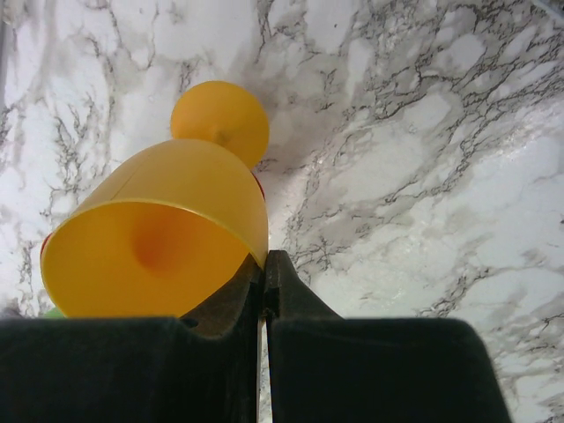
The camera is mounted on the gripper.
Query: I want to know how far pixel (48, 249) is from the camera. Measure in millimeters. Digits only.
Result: 123
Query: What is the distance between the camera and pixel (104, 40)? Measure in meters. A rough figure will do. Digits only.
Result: 0.32
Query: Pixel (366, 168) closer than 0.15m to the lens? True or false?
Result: false
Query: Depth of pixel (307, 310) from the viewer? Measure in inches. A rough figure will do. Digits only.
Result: 3
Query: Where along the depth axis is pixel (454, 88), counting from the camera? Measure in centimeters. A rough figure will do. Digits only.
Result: 24
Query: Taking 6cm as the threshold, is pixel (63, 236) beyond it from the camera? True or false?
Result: true
